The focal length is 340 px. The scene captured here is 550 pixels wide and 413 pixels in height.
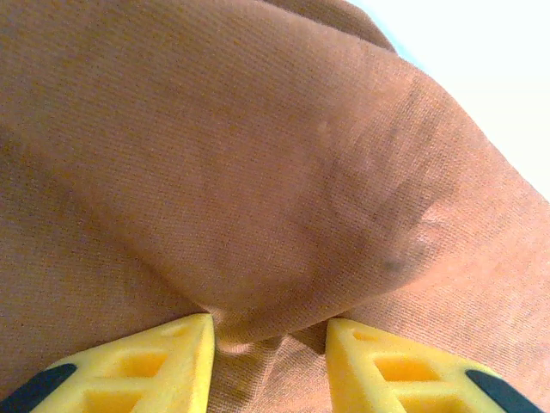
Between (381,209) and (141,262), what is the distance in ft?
0.206

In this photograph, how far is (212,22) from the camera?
7.1 centimetres

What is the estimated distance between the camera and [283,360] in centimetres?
9.4

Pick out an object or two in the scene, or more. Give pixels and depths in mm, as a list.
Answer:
- pants (258, 172): 82 mm

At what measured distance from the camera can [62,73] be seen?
0.221 ft

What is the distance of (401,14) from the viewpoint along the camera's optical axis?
0.111 m

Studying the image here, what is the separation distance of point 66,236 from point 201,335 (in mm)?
39

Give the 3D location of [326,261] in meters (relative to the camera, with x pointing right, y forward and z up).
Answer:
(0.015, 0.089, -0.014)

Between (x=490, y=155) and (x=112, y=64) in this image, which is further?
(x=490, y=155)

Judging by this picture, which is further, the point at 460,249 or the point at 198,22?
the point at 460,249

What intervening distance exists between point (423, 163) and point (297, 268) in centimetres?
4.4

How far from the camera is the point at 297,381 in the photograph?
0.095 metres

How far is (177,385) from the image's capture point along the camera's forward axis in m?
0.061

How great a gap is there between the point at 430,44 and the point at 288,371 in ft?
0.390

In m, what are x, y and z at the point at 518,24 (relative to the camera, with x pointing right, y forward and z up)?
(0.102, 0.137, 0.075)

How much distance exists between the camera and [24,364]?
0.075 meters

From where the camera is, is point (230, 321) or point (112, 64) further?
point (230, 321)

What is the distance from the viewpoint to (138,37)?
0.068 m
